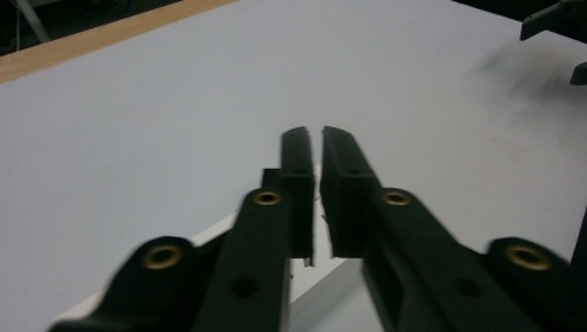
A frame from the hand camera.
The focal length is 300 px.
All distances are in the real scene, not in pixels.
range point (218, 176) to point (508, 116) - 31.5 centimetres
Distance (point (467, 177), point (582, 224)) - 8.9 centimetres
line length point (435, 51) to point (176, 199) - 38.5 centimetres
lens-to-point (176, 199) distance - 23.8 centimetres
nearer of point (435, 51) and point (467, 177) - Point (467, 177)
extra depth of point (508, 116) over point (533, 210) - 8.0 centimetres
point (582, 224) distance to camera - 23.9 centimetres
